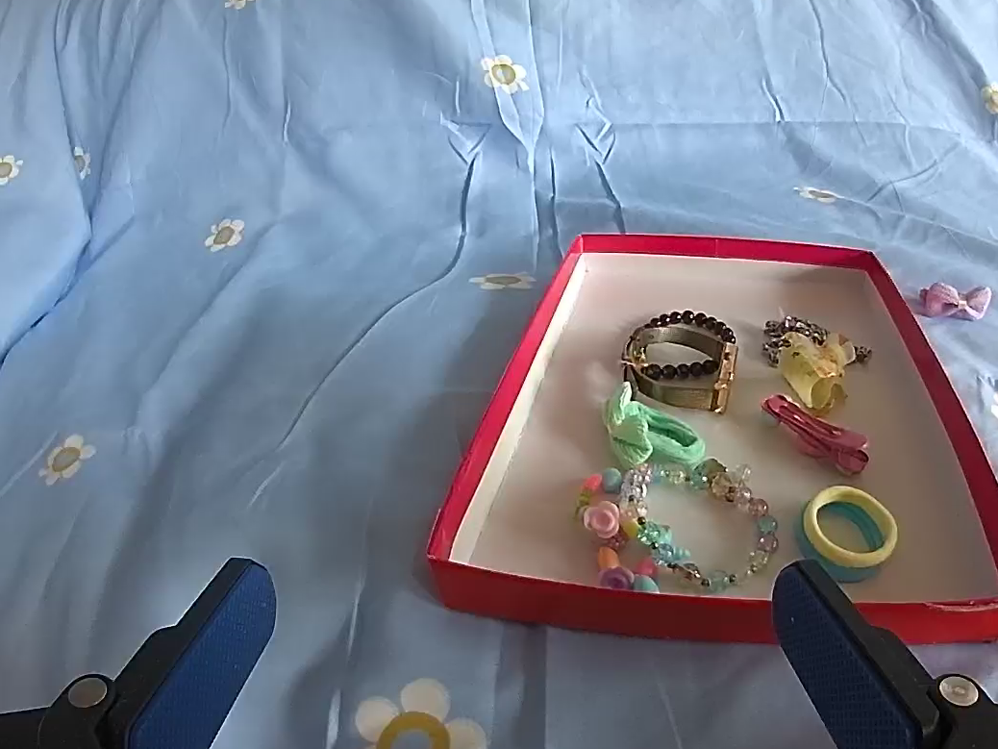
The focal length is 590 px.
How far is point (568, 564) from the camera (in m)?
0.210
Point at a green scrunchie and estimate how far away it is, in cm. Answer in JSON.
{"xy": [639, 433], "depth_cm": 24.7}
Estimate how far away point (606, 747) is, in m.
0.153
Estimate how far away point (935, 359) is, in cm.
24.3
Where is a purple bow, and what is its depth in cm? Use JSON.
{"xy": [938, 302], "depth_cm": 31.0}
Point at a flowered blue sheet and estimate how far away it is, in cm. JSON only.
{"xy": [180, 233], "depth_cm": 55.4}
